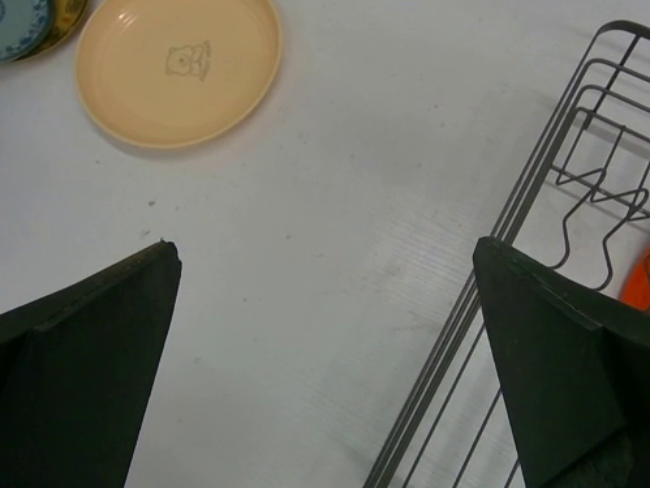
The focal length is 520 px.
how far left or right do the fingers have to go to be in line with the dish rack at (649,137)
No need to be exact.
272 mm to the right
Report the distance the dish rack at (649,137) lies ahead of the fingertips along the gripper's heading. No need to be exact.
approximately 233 mm
